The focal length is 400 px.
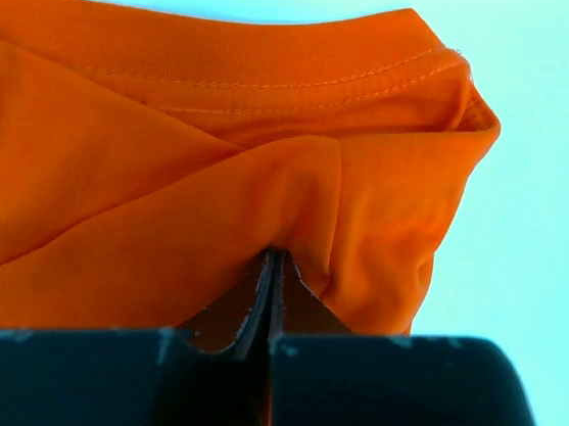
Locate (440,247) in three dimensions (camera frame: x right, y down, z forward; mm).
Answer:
(75, 17, 191)

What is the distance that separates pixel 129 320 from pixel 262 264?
0.051 m

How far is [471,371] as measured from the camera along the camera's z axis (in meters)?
0.031

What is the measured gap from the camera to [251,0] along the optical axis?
0.131 meters

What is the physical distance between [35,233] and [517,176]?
21.3 cm

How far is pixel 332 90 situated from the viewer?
5.74 inches

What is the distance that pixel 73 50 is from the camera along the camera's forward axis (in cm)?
12.2

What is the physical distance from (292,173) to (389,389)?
0.112 metres

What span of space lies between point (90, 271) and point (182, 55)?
2.98 inches

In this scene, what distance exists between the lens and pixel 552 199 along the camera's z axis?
0.218 meters

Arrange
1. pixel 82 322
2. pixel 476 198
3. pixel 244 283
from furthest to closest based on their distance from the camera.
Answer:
1. pixel 476 198
2. pixel 82 322
3. pixel 244 283

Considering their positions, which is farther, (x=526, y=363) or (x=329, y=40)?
(x=526, y=363)

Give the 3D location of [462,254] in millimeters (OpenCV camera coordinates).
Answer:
(89, 21, 198)

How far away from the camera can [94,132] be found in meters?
0.122

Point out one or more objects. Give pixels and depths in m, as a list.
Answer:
- collar hem [284, 56]: 0.140 m

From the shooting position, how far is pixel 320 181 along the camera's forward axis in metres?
0.140

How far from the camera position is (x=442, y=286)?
0.197 meters

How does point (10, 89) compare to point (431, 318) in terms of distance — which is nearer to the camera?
point (10, 89)
